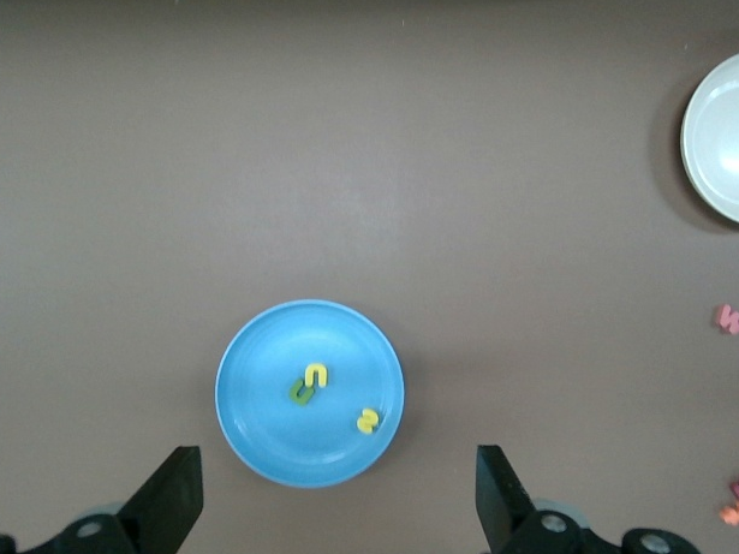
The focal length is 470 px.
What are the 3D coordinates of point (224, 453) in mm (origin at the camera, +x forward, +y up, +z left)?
(509, -195, 160)

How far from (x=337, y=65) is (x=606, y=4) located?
12.44 inches

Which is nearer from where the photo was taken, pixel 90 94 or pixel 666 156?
pixel 90 94

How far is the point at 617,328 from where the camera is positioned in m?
0.530

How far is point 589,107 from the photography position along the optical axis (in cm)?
52.7

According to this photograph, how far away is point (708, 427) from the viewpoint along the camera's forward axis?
536 millimetres

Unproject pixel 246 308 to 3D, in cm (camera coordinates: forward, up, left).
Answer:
(50.9, -3.4, 13.4)

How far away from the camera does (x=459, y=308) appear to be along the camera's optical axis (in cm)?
52.1

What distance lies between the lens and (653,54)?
530 millimetres

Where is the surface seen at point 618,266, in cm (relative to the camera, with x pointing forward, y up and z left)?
(52.9, 1.2, -28.4)

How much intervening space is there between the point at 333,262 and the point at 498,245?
185mm

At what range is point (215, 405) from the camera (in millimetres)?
508

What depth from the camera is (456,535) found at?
0.522 metres

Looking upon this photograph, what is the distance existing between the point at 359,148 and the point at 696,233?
0.400m

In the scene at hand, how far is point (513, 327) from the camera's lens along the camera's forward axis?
0.524 meters

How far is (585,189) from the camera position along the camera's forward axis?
0.527m

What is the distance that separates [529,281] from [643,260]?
13.7cm

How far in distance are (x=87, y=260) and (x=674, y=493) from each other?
71.4 centimetres

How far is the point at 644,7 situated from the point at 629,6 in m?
0.018
